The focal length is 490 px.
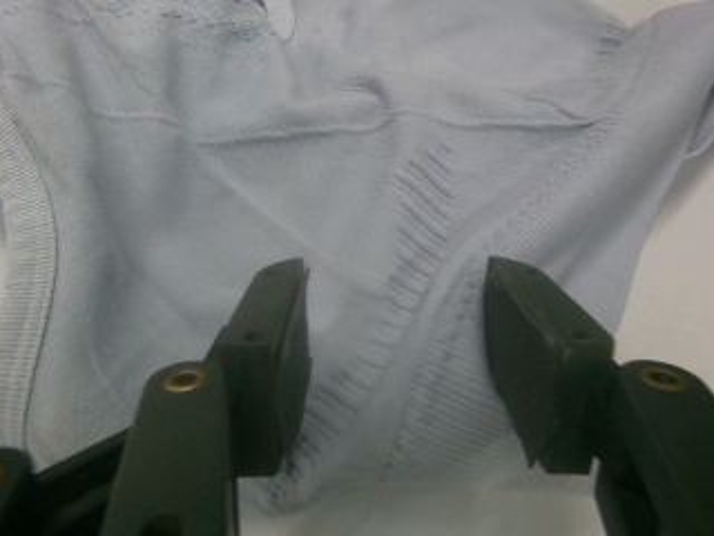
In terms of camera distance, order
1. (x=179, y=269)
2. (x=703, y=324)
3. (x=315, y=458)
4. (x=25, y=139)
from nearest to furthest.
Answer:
(x=315, y=458) < (x=25, y=139) < (x=179, y=269) < (x=703, y=324)

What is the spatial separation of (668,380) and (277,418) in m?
0.057

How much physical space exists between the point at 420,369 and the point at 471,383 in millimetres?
12

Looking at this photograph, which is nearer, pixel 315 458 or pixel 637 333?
pixel 315 458

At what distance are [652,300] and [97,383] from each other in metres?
0.186

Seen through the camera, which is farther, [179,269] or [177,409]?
[179,269]

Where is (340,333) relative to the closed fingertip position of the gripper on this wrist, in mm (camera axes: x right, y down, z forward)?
(-12, 10, 13)

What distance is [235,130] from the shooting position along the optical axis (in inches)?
7.45

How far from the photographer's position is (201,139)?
0.186m

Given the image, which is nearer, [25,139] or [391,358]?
[391,358]

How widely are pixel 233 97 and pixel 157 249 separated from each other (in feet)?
0.250

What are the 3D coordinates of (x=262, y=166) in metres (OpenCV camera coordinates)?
(-0.036, -0.039, 0.185)

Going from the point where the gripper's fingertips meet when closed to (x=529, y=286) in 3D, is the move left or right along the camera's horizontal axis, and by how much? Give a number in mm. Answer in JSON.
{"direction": "right", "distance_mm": 25}

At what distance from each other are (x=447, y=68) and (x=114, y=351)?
186 millimetres

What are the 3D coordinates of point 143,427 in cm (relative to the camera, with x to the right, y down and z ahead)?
(-2.7, 2.0, 6.0)

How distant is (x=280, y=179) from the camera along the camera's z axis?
0.183m

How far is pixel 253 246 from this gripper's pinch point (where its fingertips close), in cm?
6.9

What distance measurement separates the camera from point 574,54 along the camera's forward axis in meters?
0.229

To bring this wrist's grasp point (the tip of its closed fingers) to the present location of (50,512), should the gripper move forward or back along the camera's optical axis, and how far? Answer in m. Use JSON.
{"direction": "back", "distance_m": 0.055}

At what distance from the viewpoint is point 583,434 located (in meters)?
0.074

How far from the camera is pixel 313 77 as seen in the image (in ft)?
0.686

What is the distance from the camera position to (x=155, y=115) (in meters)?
0.179

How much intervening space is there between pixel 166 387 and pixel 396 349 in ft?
0.192

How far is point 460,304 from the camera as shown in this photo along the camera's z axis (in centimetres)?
11.8

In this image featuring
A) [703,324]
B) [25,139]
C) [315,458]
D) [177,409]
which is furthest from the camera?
[703,324]

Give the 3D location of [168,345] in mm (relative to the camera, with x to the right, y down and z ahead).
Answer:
(-52, 21, 132)

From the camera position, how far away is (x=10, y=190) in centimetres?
12.2
